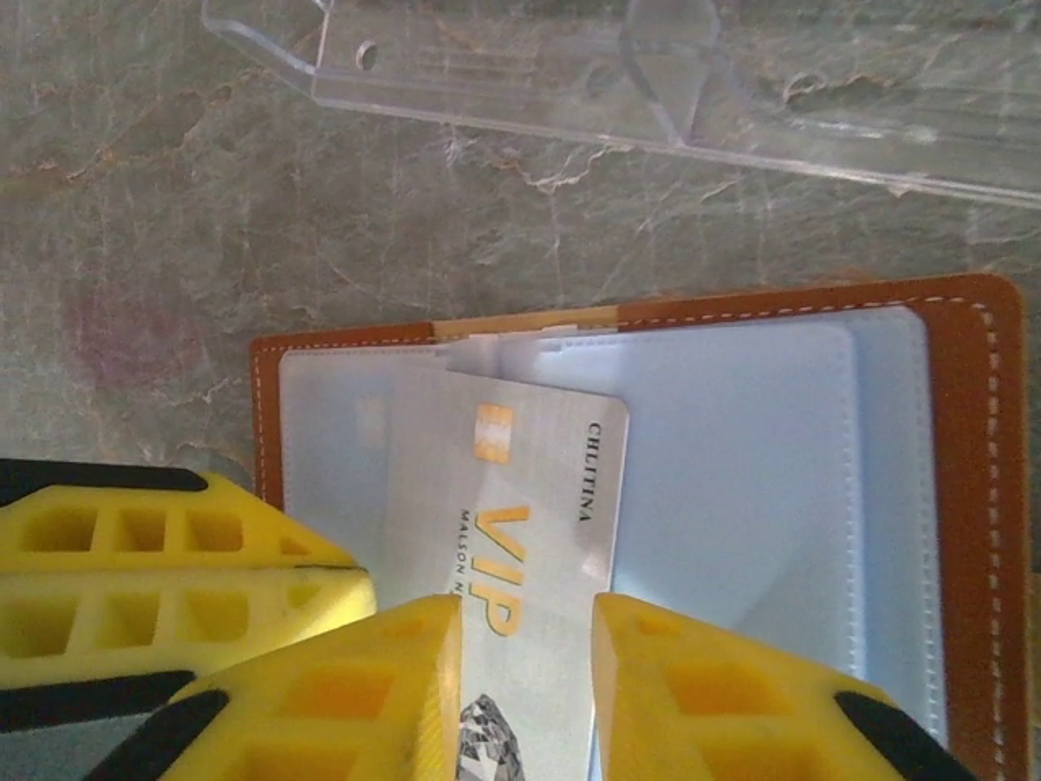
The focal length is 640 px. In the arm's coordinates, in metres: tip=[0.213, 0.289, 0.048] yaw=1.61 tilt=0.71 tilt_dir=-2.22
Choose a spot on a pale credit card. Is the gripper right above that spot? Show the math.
Pale credit card: pixel (505, 484)
Where the gripper would land: (606, 577)
Gap right in the picture ≈ -0.021 m
Gap up in the picture ≈ 0.015 m
Picture right, in the arm's axes = (cos(yaw), sin(yaw)) = (cos(1.61), sin(1.61)) = (-0.039, 0.999)
Picture up, in the arm's axes = (-sin(yaw), cos(yaw)) = (-0.999, -0.039)
Move = gap right × picture right + gap up × picture up = -0.021 × (-0.039, 0.999) + 0.015 × (-0.999, -0.039) = (-0.014, -0.022) m
New position = tip + move = (0.213, 0.289) + (-0.014, -0.022) = (0.199, 0.267) m
Distance to move = √((-0.014)² + (-0.022)²) = 0.026 m
Lined up (within 0.02 m)? 0.026 ≥ 0.02, so no
